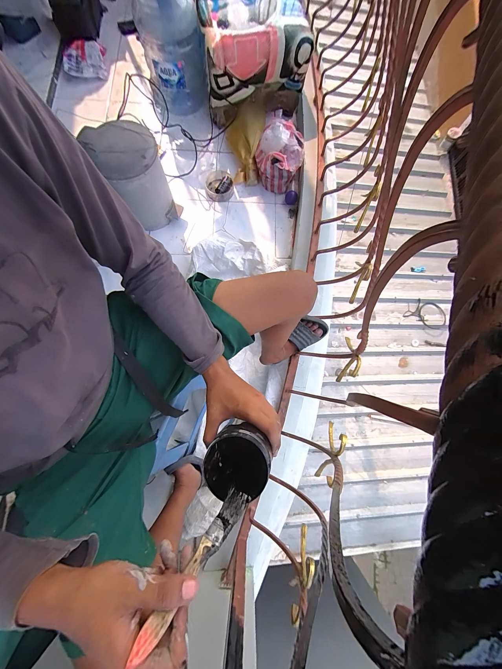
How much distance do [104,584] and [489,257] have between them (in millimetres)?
377

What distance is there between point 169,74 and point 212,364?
4.934 feet

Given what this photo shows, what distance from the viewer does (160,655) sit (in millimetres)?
196

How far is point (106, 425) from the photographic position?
1.287ft

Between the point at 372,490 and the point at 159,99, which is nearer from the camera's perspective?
the point at 159,99

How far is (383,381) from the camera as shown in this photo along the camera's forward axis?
2062 millimetres

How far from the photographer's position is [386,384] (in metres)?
2.063

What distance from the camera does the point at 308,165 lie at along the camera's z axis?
110.2 centimetres

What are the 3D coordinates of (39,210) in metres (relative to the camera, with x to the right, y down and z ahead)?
(-0.185, -0.108, 0.210)

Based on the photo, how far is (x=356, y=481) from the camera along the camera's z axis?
186.2 cm

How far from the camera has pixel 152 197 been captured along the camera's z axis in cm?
102.5

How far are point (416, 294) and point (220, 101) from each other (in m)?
2.171

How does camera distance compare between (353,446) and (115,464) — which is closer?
(115,464)

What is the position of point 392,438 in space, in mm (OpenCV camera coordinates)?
(1147, 844, 1953)

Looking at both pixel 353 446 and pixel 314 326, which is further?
pixel 353 446

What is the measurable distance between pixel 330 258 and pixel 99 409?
87.5 cm

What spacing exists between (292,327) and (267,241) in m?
0.685

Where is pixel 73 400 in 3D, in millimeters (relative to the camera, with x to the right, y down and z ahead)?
(-249, 93, 338)

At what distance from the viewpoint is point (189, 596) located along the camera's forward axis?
0.216 meters

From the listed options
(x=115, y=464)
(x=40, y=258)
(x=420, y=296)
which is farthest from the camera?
(x=420, y=296)

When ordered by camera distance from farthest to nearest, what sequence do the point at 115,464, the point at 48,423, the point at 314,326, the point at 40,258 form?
the point at 314,326 > the point at 115,464 > the point at 48,423 > the point at 40,258

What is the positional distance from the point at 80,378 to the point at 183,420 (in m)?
0.638

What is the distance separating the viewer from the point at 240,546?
69.7 centimetres
